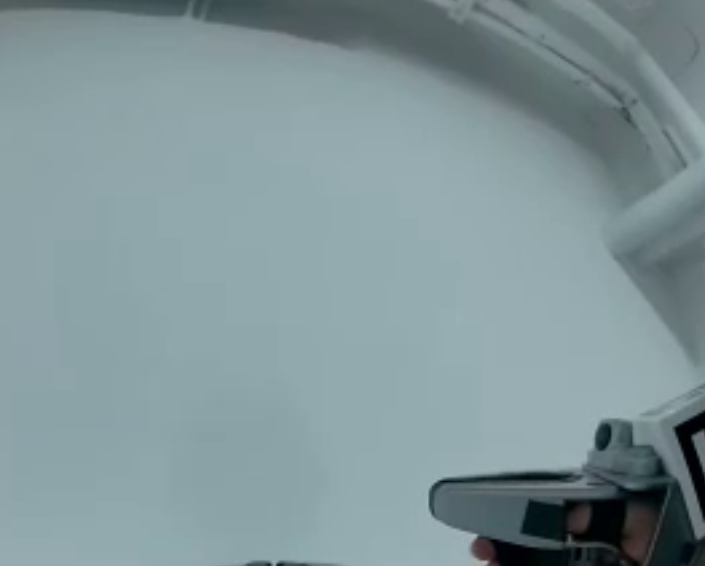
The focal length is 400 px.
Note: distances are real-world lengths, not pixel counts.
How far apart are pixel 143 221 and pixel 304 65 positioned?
0.852 meters

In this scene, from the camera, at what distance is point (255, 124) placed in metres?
1.094

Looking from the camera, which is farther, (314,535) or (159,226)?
(159,226)

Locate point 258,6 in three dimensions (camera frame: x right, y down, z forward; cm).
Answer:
(-31.9, -109.7, 146.1)

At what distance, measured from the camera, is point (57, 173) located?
78.3 centimetres

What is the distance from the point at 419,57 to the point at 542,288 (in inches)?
43.24

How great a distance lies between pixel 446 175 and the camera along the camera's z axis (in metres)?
1.322

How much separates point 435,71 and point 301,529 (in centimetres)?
175.8

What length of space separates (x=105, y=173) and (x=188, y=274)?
0.340m

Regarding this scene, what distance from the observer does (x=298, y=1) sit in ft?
5.225

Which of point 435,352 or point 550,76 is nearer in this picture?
point 435,352

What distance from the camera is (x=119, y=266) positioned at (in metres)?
0.733

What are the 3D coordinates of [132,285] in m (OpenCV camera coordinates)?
(-0.429, -0.007, 0.725)

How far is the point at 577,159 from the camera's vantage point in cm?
188.1

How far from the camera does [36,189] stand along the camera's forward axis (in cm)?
74.2

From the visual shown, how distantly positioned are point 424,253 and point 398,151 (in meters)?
0.375

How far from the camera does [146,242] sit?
2.577 ft

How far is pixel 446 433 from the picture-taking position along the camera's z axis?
0.859 meters

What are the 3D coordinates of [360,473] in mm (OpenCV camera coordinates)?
(25, 366, 731)

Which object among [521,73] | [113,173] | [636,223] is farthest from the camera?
[521,73]

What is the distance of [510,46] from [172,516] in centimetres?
254.1

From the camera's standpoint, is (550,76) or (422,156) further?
(550,76)

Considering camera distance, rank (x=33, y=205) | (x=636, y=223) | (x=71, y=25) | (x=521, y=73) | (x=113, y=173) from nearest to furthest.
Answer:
(x=33, y=205), (x=113, y=173), (x=71, y=25), (x=636, y=223), (x=521, y=73)
